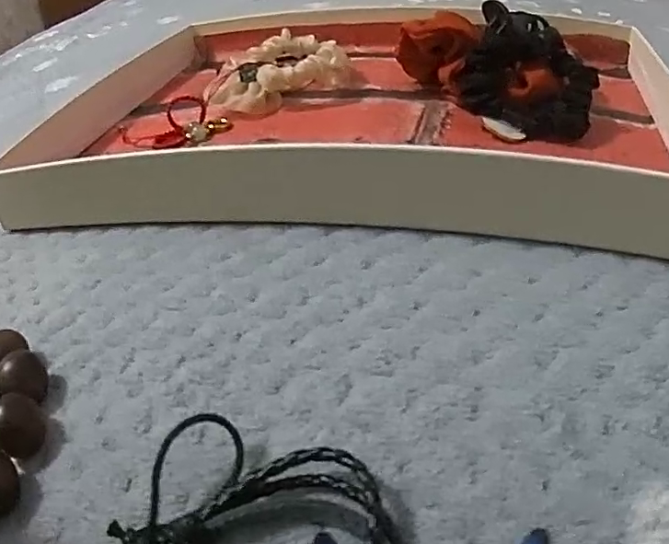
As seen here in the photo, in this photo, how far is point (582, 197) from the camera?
177mm

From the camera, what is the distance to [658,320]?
0.16m

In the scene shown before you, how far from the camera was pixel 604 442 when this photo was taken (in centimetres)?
12.9

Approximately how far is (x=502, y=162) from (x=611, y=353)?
7.1 cm

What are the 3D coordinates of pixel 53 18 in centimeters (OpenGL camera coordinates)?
(-103.4, 96.3, -173.9)

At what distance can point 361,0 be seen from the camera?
0.60 m

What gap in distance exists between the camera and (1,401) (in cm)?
15.0

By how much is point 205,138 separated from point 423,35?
0.409 ft

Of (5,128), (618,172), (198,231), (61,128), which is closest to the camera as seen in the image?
(618,172)

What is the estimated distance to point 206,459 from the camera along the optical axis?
14.1cm

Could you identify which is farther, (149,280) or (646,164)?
(646,164)

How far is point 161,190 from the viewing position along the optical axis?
0.23 meters

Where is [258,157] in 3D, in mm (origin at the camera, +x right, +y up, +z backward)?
(-28, 42, -204)

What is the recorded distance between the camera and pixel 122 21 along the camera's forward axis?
2.394ft

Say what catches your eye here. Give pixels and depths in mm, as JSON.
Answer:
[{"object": "white tray", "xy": [353, 200], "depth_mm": 205}]

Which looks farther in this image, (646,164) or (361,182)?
(646,164)

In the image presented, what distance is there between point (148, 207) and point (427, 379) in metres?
0.14

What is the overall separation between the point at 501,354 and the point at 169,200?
0.479 feet
